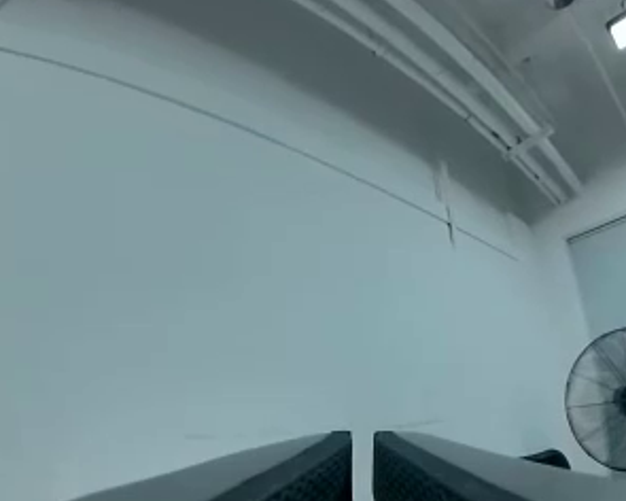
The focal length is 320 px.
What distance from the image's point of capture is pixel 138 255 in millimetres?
868

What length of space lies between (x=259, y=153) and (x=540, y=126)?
189.0 centimetres

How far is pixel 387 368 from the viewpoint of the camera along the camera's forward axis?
1.156 metres

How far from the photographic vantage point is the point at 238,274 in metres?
1.007

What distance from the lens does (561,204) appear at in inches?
96.62

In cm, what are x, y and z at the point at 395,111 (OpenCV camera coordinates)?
(53.8, -95.0, 203.8)

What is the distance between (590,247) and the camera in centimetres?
214.5

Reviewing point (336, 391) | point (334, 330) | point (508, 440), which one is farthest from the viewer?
point (508, 440)

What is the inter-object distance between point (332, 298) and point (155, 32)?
4.504 ft

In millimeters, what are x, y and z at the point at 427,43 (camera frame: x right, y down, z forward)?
(566, -1100, 1466)

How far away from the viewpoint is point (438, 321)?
1422 mm

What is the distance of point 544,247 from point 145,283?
304.3 centimetres

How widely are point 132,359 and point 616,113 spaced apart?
394.4cm

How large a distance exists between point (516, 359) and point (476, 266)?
0.661 metres

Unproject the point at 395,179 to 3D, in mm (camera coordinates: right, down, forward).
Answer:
(436, -387, 1661)

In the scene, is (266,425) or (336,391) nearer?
(266,425)

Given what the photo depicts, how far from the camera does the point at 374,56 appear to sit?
2.225m

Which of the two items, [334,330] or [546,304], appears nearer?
[334,330]

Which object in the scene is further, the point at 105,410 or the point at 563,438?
the point at 563,438

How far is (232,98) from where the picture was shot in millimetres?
1270

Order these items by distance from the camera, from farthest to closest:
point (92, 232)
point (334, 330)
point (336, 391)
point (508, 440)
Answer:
point (508, 440), point (334, 330), point (336, 391), point (92, 232)

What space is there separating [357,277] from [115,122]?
102.9 centimetres

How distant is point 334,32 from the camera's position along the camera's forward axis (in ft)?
6.704
